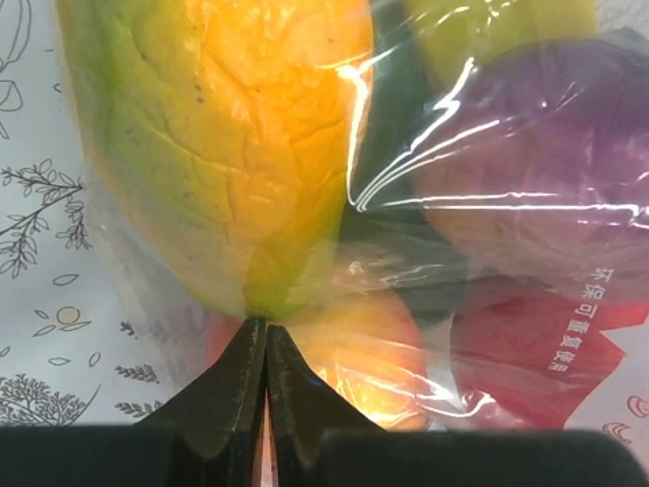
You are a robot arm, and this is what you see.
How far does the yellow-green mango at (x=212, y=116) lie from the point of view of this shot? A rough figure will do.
Roughly 4 inches.
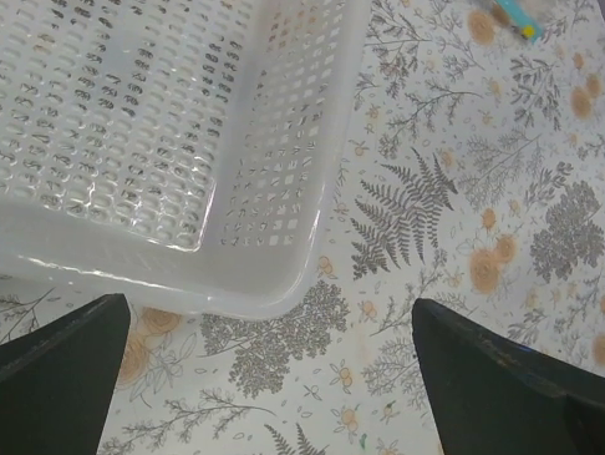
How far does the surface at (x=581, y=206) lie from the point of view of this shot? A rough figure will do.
Roughly 24 inches.
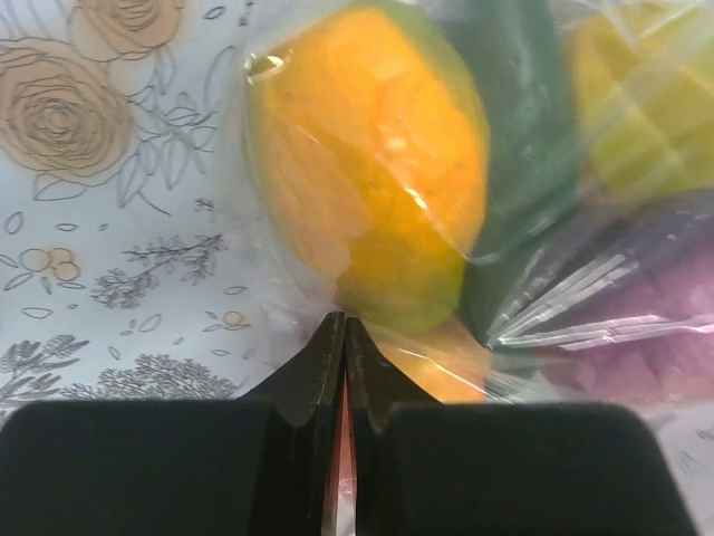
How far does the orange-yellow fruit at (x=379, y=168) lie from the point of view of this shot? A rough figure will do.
Roughly 5 inches.
